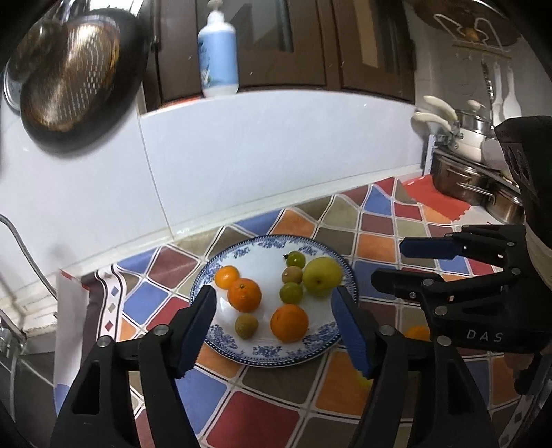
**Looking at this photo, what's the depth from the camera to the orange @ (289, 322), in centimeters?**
20 cm

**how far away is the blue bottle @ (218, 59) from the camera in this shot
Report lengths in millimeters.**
228 mm

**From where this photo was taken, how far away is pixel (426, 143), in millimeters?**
519 mm

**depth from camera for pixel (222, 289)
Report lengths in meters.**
0.28 m

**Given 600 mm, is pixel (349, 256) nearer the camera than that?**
Yes

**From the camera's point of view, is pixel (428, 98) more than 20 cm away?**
Yes

